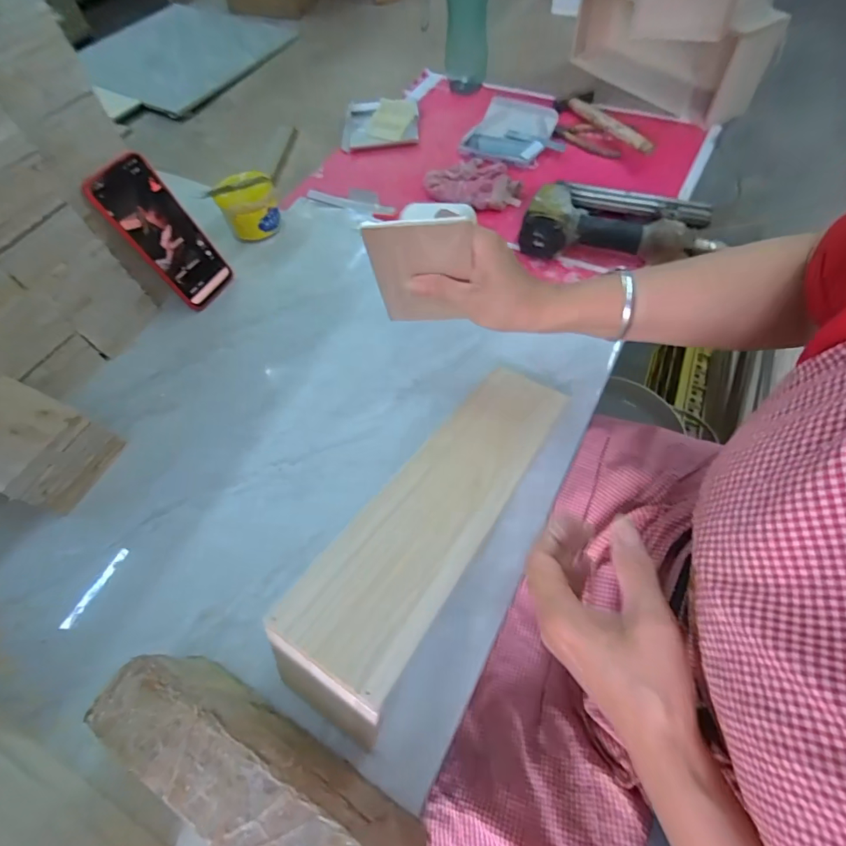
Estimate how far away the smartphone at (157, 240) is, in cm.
52.5
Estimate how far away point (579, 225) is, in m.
0.552
